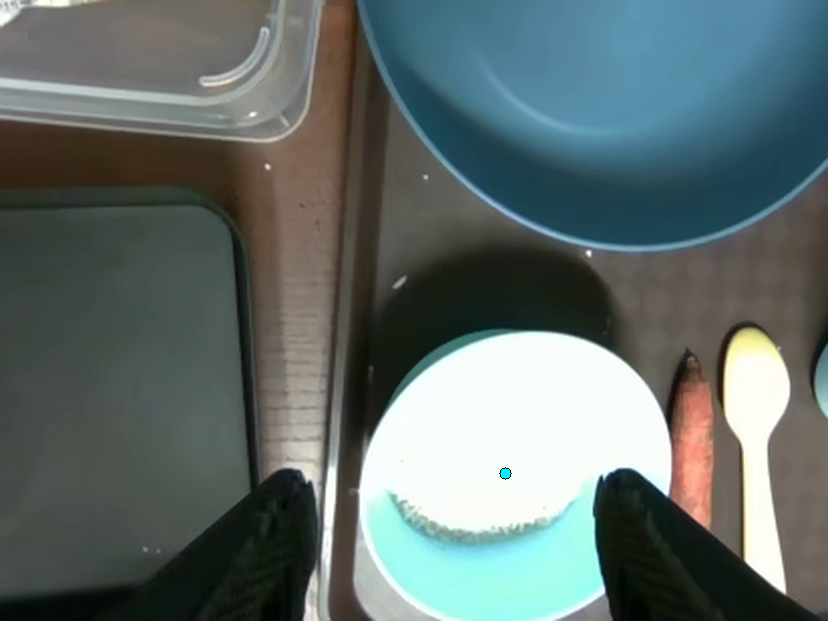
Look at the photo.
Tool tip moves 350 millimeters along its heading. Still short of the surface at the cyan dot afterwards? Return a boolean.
False
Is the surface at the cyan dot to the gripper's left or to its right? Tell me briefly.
Right, no doubt.
